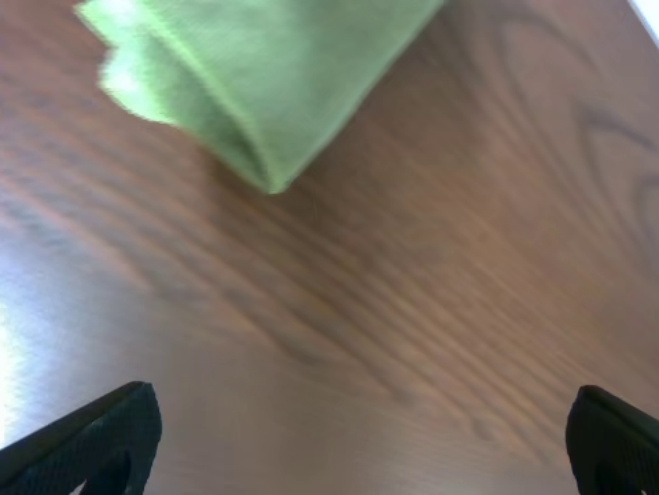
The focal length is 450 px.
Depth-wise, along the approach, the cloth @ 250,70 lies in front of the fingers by 125 millimeters.
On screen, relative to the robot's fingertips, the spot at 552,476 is lower.
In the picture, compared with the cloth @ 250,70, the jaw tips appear lower.
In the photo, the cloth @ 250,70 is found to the left of the gripper.
